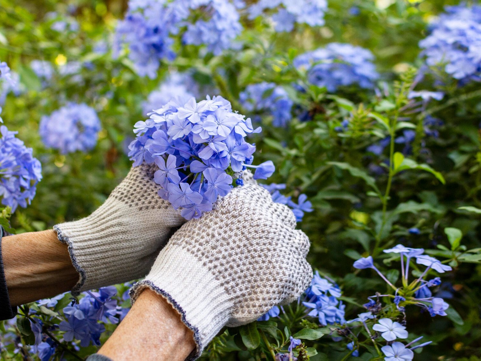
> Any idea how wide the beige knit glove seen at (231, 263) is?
Best guess: 103 millimetres.
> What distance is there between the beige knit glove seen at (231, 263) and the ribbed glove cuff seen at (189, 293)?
It's about 48 millimetres.
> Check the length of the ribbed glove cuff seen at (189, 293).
It's 81 millimetres long.
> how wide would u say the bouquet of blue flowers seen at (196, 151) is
Just about 128 millimetres.
